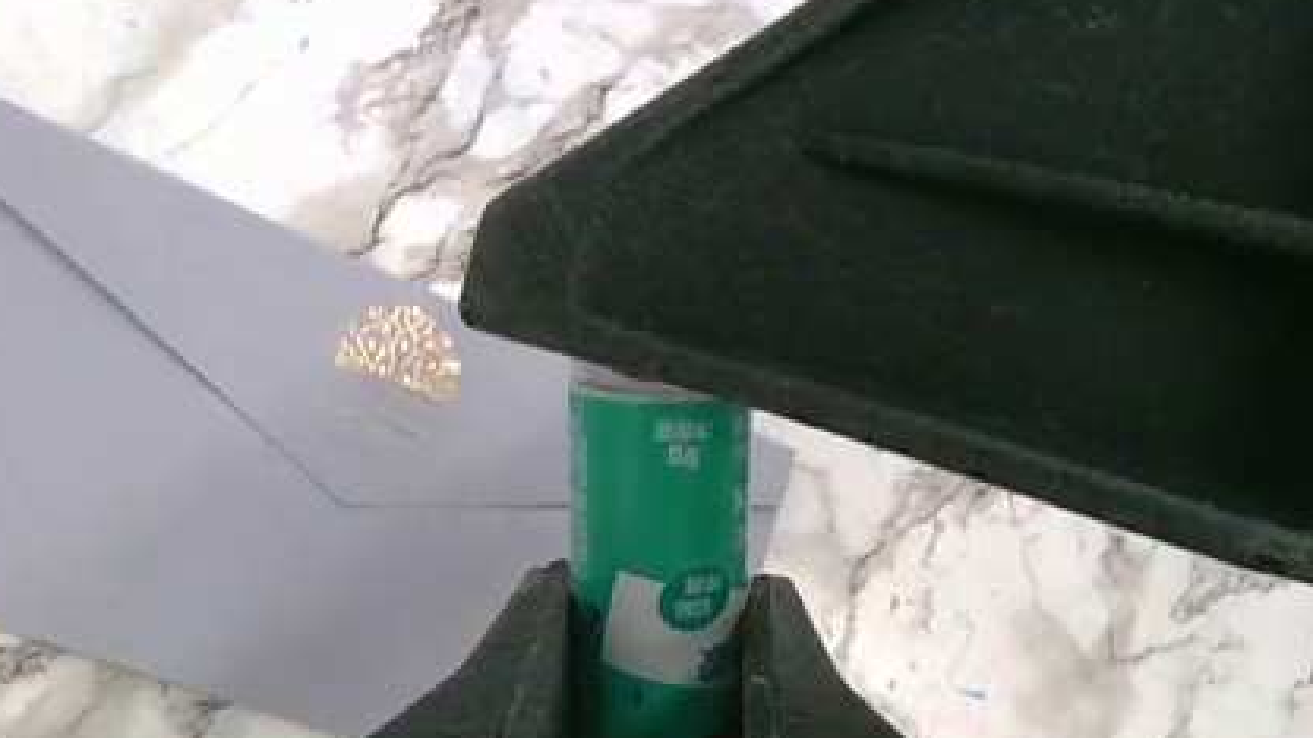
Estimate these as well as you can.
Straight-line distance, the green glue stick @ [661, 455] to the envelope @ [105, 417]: 20.4 cm.
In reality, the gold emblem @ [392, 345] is 2.9 cm wide.
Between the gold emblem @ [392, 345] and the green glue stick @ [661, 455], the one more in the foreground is the green glue stick.
